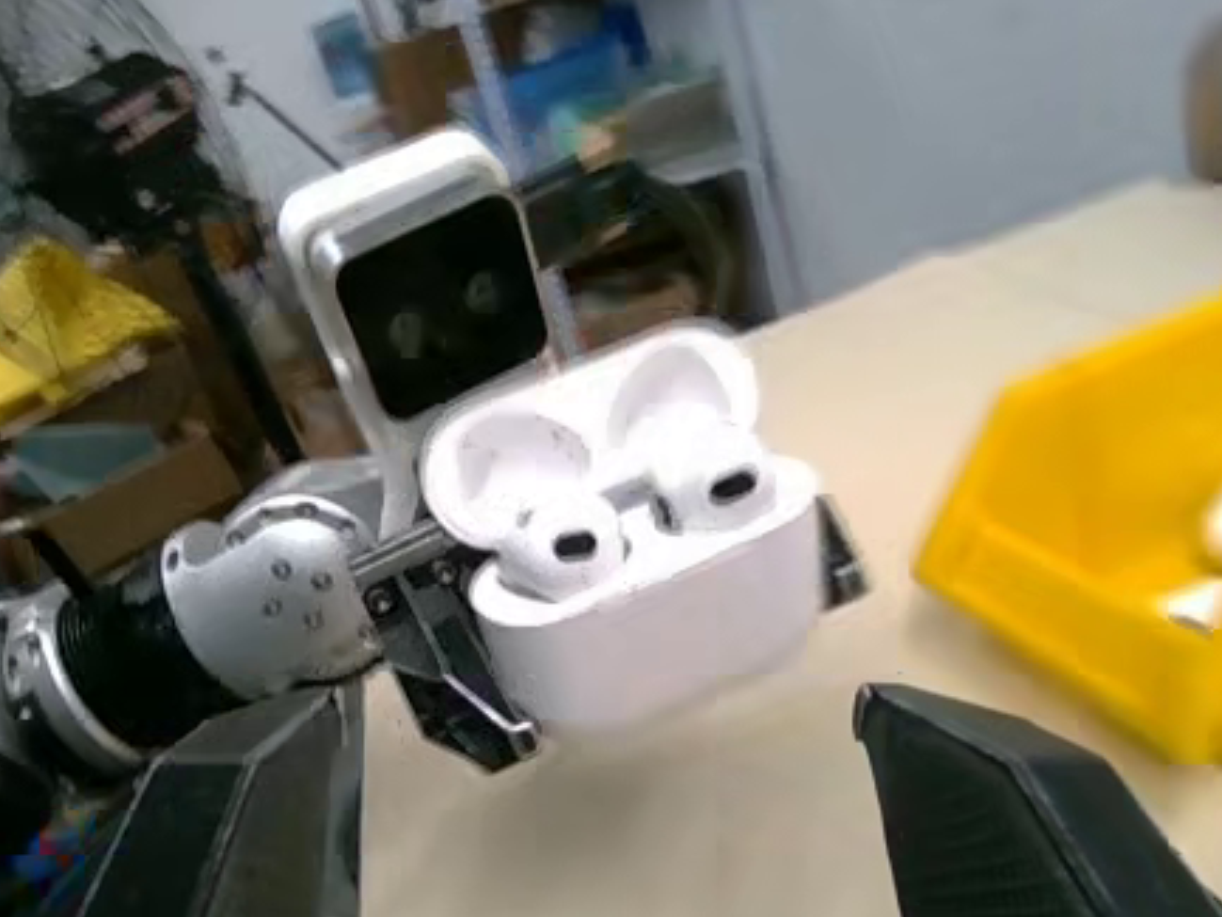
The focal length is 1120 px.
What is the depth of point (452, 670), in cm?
25.1
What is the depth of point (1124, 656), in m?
0.287
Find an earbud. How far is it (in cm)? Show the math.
Position in the image: (565, 545)
Opposite edges: (504, 577), (617, 520)
Size in pixels = sqrt((617 - 504)^2 + (577 - 520)^2) = 127 px
Actual size ≈ 2.4 cm
Distance = focal length * actual size / size in pixels = 1120 * 2.4 / 127 = 21.2 cm
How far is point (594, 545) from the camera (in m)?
0.201
